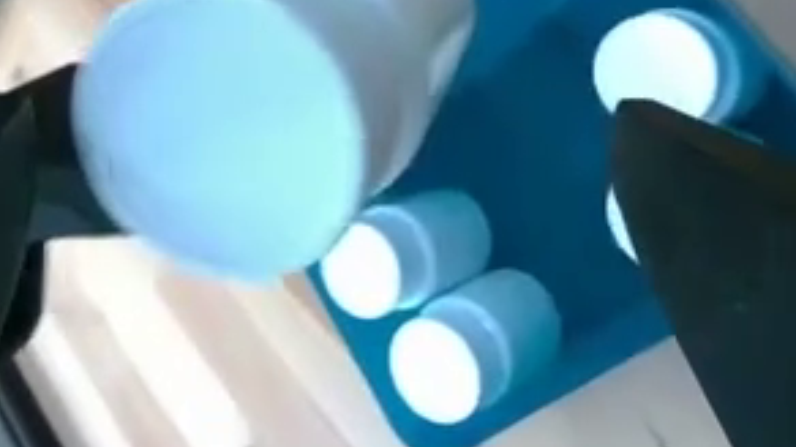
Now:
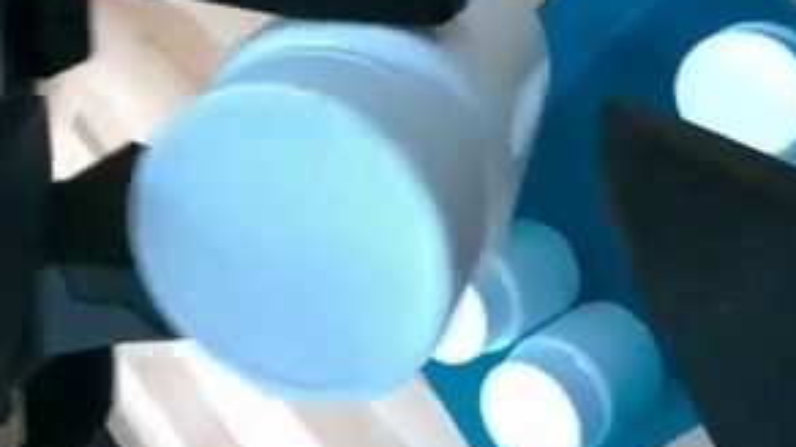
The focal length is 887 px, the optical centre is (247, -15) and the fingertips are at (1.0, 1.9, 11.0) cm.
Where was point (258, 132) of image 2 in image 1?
[202, 26]
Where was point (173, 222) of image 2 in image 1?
[112, 108]
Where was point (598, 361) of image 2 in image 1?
[503, 323]
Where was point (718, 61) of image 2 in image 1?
[635, 40]
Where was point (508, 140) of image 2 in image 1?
[427, 74]
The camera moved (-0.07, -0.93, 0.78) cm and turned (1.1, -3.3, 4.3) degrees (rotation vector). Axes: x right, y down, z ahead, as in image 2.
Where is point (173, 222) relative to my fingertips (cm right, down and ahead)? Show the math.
Match in image 1: (112, 108)
Lens distortion: small
Without the rotation = (112, 108) rotated by (-1.1, 3.3, -4.3) degrees = (174, 132)
Disparity in y = 132 − 222 = -90 px
Pixels from centre = 132 − (-15) = 147 px
Depth = (focal length × move down − pixels from centre × move ahead) / disparity = (887 × (-0.93) − 147 × 0.78) / (-90) = (-824.91 − 114.66) / (-90) = -939.57 / (-90) = 10.4 cm
Right of the camera = (x − centre x) × depth / focal length = (173 − 247) × 10.4 / 887 = -0.9 cm
Down from the camera = (y − centre y) × depth / focal length = (222 − (-15)) × 10.4 / 887 = 2.8 cm
From the fingertips = (right, down, depth) − fingertips = (-0.9, 2.8, 10.4) − (1.0, 1.9, 11.0) = (-1.9, 0.9, -0.6) cm
Would the fingertips close on that exact spot? yes
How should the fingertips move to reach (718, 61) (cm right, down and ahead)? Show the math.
Match in image 1: (635, 40)
Lens distortion: small
Without the rotation = (635, 40) rotated by (-1.1, 3.3, -4.3) degrees = (702, 27)
Disparity in y = 27 − 61 = -34 px
Pixels from centre = 27 − (-15) = 42 px
Depth = (focal length × move down − pixels from centre × move ahead) / disparity = (887 × (-0.93) − 42 × 0.78) / (-34) = (-824.91 − 32.76) / (-34) = -857.67 / (-34) = 25.2 cm
Right of the camera = (x − centre x) × depth / focal length = (718 − 247) × 25.2 / 887 = 13.4 cm
Down from the camera = (y − centre y) × depth / focal length = (61 − (-15)) × 25.2 / 887 = 2.2 cm
From the fingertips = (right, down, depth) − fingertips = (13.4, 2.2, 25.2) − (1.0, 1.9, 11.0) = (12.4, 0.3, 14.2) cm
Would the fingertips close on that exact spot? no
